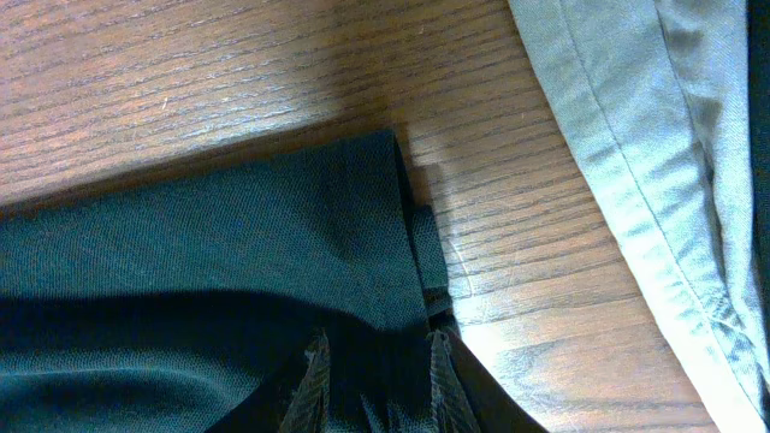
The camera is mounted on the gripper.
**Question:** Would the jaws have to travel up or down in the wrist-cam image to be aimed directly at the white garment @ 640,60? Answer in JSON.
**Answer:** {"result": "up"}

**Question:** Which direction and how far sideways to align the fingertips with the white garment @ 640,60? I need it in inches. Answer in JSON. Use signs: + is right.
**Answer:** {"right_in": 2.9}

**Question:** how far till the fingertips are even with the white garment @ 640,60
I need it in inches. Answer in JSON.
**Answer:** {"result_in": 1.8}

